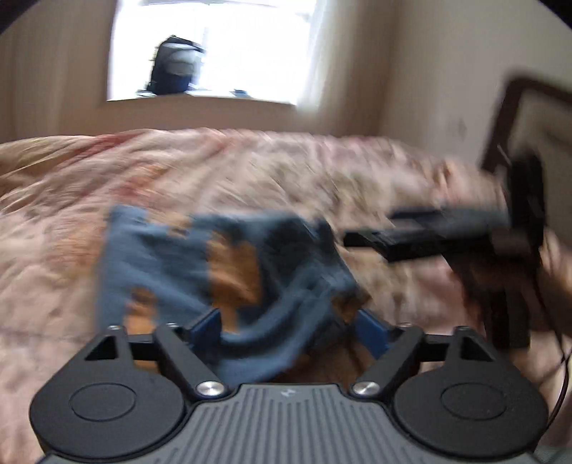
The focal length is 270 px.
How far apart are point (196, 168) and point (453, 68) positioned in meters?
1.435

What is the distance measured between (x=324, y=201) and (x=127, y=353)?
1.073 feet

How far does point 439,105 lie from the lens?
114.3 cm

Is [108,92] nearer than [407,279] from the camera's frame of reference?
No

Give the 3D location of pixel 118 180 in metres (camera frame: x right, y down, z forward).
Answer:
(-0.244, -0.097, 0.313)

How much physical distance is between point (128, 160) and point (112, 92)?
1418 mm

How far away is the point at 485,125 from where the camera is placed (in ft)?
2.938

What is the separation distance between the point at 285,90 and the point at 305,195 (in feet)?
7.272

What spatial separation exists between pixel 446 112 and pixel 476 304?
4.428ft

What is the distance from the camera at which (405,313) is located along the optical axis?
0.686 ft

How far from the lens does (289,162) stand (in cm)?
44.1

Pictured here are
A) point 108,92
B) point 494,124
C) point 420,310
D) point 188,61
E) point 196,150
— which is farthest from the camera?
point 188,61

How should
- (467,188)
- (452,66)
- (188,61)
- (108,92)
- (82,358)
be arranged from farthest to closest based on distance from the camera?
(188,61) > (108,92) > (452,66) > (467,188) > (82,358)

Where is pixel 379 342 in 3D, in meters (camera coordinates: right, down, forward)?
(0.039, 0.041, 0.106)

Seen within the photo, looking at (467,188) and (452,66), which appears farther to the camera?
(452,66)

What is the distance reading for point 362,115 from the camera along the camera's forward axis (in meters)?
1.570

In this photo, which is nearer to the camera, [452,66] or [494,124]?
[494,124]

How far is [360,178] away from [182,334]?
15.67 inches

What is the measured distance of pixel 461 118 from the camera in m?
1.024

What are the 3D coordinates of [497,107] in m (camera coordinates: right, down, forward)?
(0.794, -0.538, 0.673)

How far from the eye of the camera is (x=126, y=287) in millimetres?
155

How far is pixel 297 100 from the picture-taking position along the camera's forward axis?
156.0cm

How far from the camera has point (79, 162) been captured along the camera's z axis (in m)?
0.326
